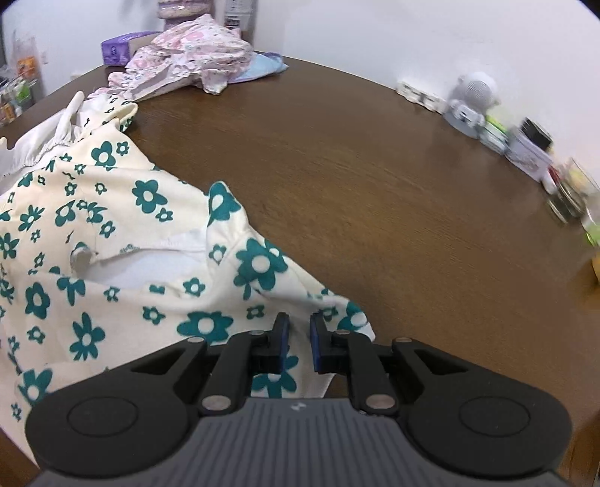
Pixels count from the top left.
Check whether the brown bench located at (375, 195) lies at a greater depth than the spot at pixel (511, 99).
Nope
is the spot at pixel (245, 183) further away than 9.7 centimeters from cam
Yep
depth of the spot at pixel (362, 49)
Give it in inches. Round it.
Somewhere near 18 inches.
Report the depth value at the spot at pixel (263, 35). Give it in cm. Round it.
Around 50 centimeters.
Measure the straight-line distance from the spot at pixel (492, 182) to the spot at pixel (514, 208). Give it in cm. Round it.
Approximately 5 centimeters.
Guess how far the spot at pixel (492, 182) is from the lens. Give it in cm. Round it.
I'd estimate 35 centimeters.
